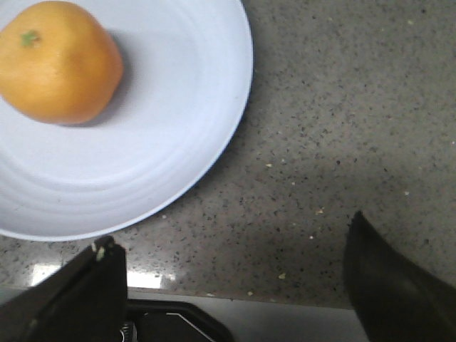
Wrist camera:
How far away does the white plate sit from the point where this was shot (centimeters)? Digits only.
24.9
